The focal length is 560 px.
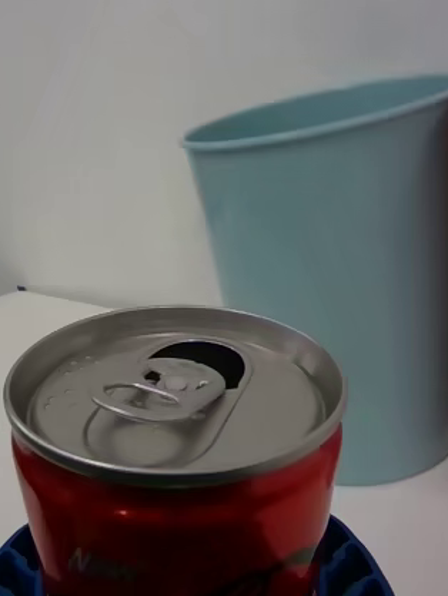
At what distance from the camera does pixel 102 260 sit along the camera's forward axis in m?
0.691

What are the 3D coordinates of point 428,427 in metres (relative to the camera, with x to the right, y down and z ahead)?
(0.123, 0.078, 0.344)

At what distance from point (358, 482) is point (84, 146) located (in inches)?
17.89

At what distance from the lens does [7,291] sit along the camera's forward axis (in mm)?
906

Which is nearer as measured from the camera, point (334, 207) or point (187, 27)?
point (334, 207)

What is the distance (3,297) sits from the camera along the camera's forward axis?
842 millimetres

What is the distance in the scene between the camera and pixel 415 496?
0.339m

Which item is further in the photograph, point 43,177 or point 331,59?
point 43,177

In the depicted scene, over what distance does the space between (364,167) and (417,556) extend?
0.205 metres

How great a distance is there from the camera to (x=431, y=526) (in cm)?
31.6

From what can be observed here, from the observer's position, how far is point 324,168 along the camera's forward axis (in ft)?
0.881

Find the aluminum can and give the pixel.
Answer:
(177, 545)

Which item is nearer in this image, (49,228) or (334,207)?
(334,207)

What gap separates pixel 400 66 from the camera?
14.98 inches

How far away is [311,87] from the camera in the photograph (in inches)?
16.69

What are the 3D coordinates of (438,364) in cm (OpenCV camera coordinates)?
(12.2, 3.8, 33.0)

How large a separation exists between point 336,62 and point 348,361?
0.217 m

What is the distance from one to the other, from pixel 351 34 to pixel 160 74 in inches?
7.23
